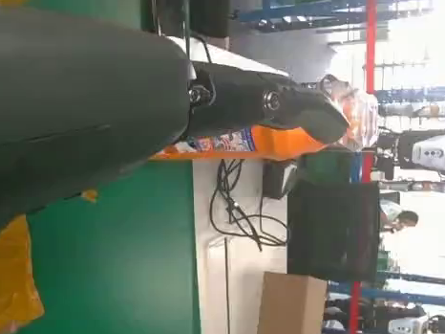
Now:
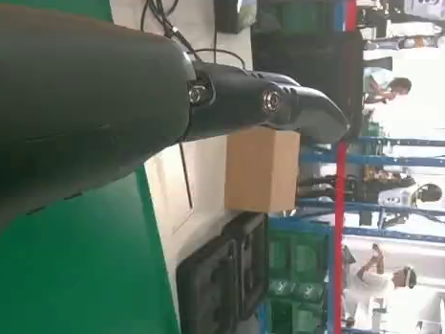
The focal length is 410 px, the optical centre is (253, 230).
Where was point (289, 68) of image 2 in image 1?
[313, 210]
